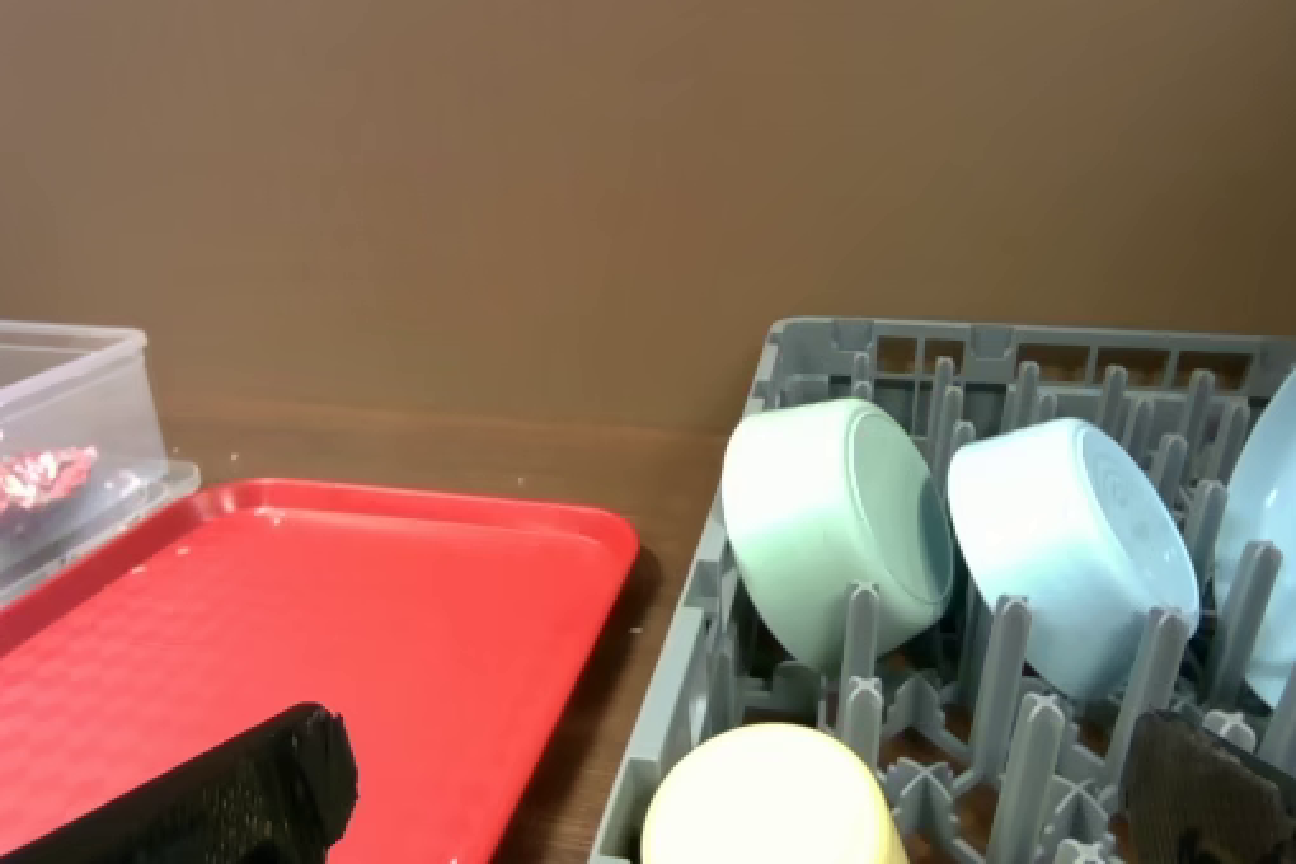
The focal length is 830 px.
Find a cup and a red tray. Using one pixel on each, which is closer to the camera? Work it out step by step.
Cup: at (1066, 527), depth ≈ 30.0 cm
Red tray: at (390, 603), depth ≈ 43.8 cm
Comparison: 30.0 < 43.8
Answer: cup
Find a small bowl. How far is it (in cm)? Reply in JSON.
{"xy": [829, 496], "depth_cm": 30.5}
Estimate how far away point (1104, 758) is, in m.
0.335
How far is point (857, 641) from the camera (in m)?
0.297
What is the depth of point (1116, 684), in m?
0.314
